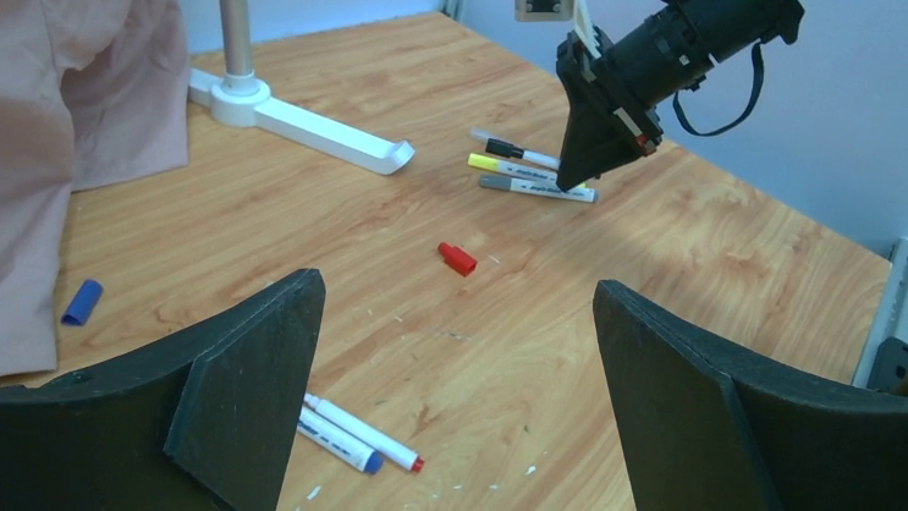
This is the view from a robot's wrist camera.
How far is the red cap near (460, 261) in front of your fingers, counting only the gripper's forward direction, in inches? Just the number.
6.6
